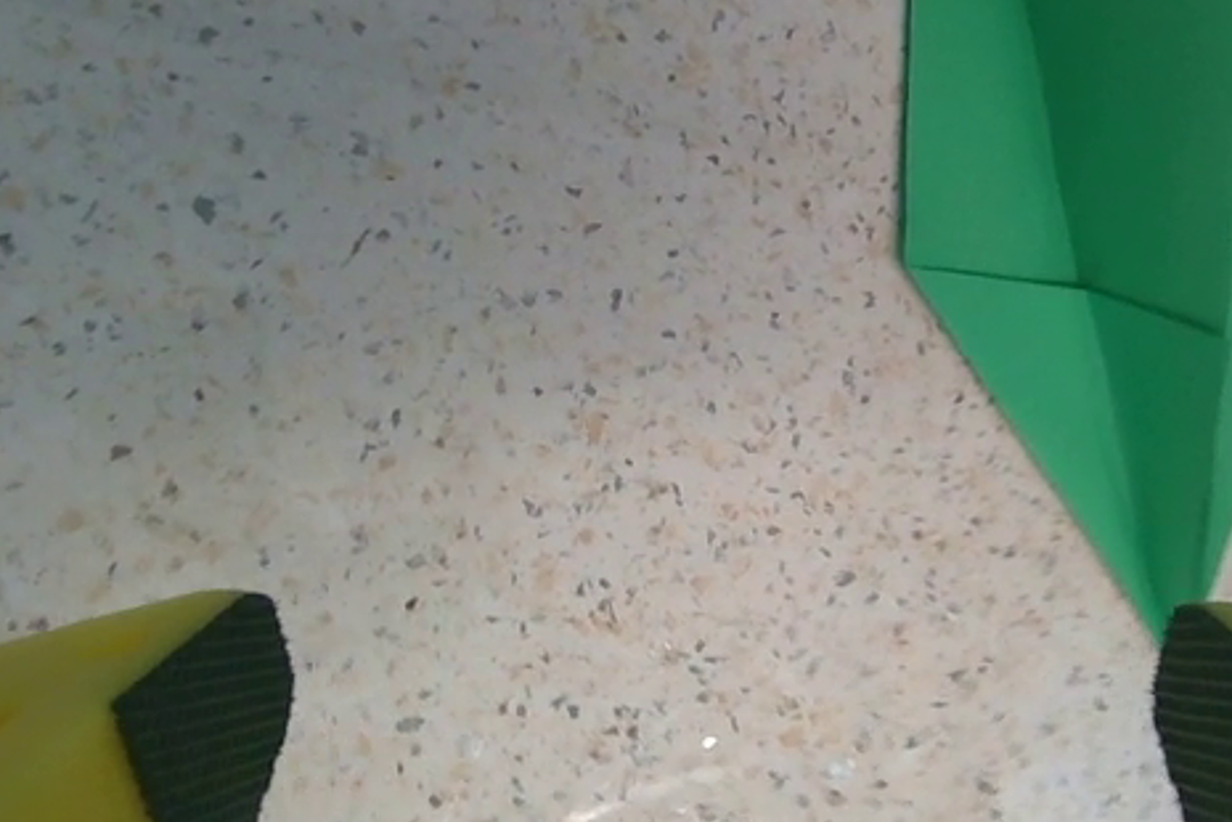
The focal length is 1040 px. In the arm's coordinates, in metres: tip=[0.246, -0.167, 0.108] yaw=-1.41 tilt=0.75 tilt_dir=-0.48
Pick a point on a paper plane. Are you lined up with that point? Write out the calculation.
Paper plane: pixel (1106, 165)
Going straight down, the gripper lands at: (446, 519)
Offset right in the picture ≈ 0.147 m
Offset up in the picture ≈ 0.075 m
Picture right, in the arm's axes = (cos(yaw), sin(yaw)) = (cos(-1.41), sin(-1.41)) = (0.160, -0.987)
Picture up, in the arm's axes = (-sin(yaw), cos(yaw)) = (0.987, 0.160)
Move = offset right * picture right + offset up * picture up = 0.147 * (0.160, -0.987) + 0.075 * (0.987, 0.160) = (0.098, -0.133) m
New position = tip + move = (0.246, -0.167) + (0.098, -0.133) = (0.344, -0.300) m
Distance to move = sqrt(0.098^2 + (-0.133)^2) = 0.165 m
Lined up (within 0.02 m)? 0.165 >= 0.02, so no
